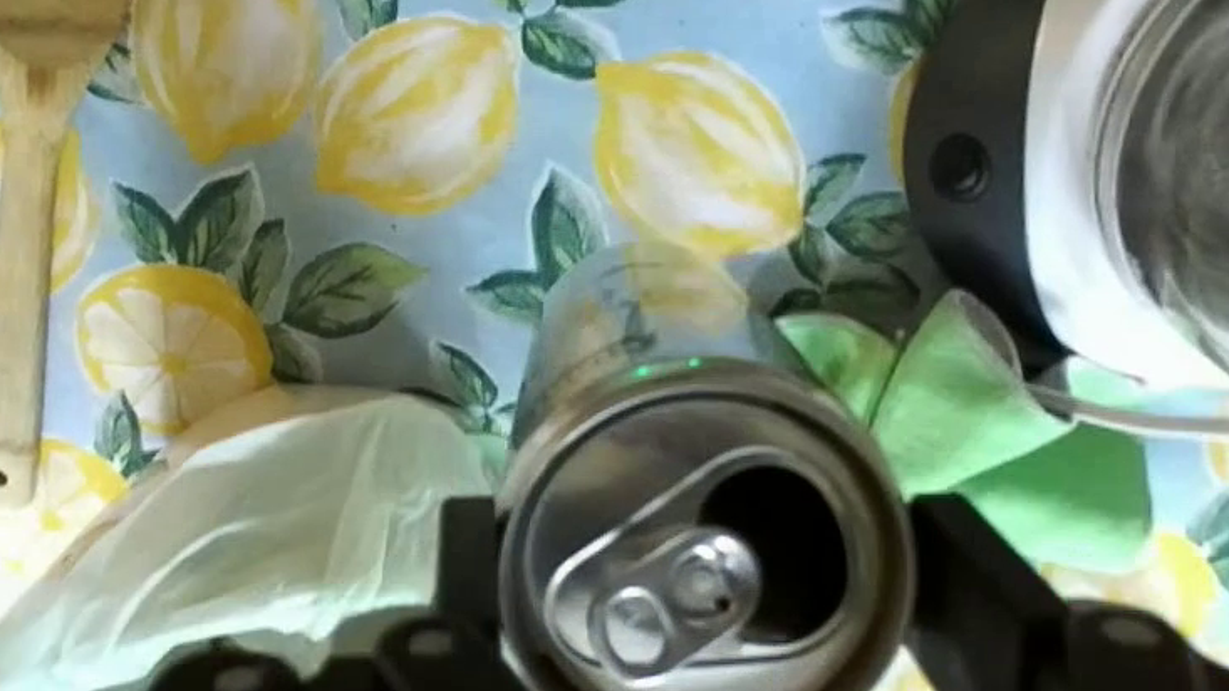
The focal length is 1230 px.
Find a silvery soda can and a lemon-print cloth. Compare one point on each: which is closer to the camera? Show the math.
Silvery soda can: at (705, 549), depth ≈ 15.6 cm
Lemon-print cloth: at (564, 51), depth ≈ 44.5 cm
Compare the depths: 15.6 < 44.5
Closer: silvery soda can
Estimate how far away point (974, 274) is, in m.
0.446
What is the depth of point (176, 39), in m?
0.450
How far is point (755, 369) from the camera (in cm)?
15.8
